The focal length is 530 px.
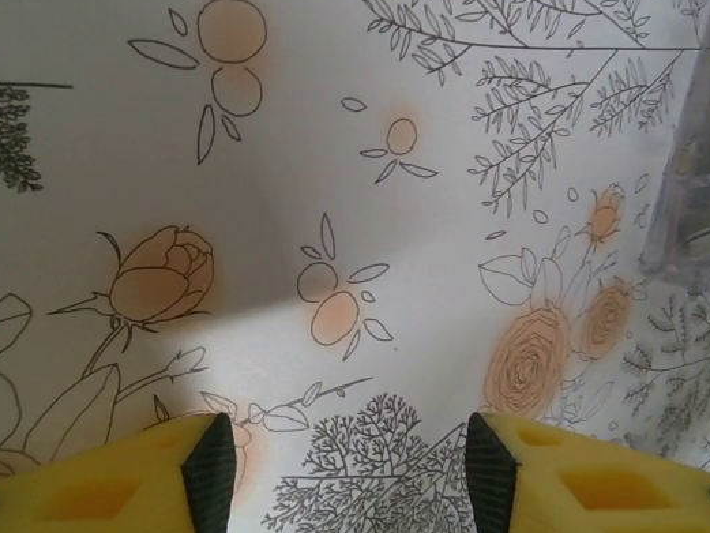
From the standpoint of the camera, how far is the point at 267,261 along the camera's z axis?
4.09 inches

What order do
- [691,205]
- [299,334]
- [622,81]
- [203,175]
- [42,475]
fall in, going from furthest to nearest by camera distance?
[691,205] → [622,81] → [299,334] → [203,175] → [42,475]

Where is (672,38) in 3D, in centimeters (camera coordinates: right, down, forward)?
(10.4, -7.4, 17.2)

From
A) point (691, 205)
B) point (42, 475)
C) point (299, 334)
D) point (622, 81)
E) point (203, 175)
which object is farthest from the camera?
point (691, 205)

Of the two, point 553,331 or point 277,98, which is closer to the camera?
point 277,98

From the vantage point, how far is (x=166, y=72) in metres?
0.09

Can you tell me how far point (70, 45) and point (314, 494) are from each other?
0.343ft

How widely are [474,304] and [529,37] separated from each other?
0.229 ft

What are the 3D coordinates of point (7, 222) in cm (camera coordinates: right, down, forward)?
(-5.2, -0.6, 7.7)

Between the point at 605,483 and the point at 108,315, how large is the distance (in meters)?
0.08

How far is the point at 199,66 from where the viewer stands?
0.287ft

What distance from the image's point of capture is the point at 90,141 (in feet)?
0.26

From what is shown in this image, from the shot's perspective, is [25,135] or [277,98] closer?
[25,135]

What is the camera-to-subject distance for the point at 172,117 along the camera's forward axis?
0.285 ft

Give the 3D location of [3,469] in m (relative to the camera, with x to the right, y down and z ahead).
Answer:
(-0.057, 0.033, 0.085)

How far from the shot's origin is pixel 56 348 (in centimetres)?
8.5

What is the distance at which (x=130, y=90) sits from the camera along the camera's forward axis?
8.2 centimetres

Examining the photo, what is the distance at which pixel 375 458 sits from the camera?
135 millimetres

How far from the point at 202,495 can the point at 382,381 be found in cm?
6.0

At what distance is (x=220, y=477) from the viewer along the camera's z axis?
0.287ft

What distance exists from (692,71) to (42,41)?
7.88 inches

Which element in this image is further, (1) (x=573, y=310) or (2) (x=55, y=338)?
(1) (x=573, y=310)

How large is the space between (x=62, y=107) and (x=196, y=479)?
0.191ft
